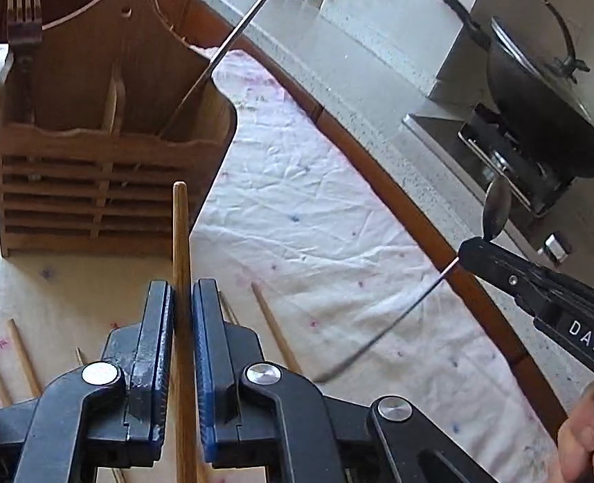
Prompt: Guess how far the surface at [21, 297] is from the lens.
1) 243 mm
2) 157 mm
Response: 1

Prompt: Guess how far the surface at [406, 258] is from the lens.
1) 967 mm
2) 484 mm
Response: 2

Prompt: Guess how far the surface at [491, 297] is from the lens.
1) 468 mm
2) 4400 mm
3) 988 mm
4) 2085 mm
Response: 1

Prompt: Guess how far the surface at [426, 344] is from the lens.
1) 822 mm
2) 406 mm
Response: 2

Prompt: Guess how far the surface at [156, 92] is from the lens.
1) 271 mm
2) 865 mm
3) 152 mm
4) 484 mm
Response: 1

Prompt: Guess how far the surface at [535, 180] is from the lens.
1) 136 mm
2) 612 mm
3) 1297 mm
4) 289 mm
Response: 2

